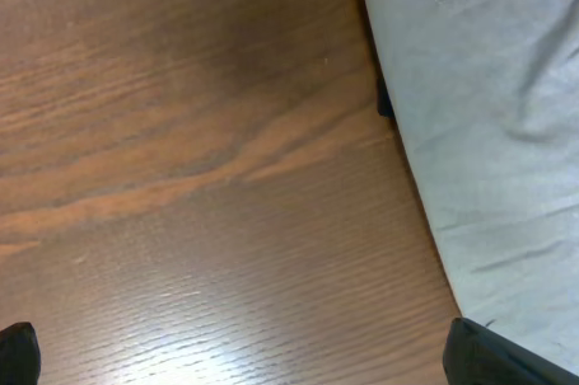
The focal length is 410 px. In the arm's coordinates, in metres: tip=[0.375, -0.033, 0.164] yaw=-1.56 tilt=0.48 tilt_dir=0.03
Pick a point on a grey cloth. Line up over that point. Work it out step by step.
Grey cloth: at (514, 60)
Spot straight below the gripper: (242, 271)
Offset right in the image ≈ 0.151 m
Offset up in the image ≈ 0.122 m
Image right, in the arm's axes = (cos(yaw), sin(yaw)) = (cos(-1.56), sin(-1.56)) = (0.011, -1.000)
Image up, in the arm's axes = (-sin(yaw), cos(yaw)) = (1.000, 0.011)
Move = offset right × image right + offset up × image up = 0.151 × (0.011, -1.000) + 0.122 × (1.000, 0.011) = (0.124, -0.150) m
Target = tip + move = (0.375, -0.033) + (0.124, -0.150) = (0.499, -0.183) m
Distance to move = √(0.124² + (-0.150)²) = 0.195 m
Lined up before moving (within 0.02 m)? 0.195 ≥ 0.02, so no
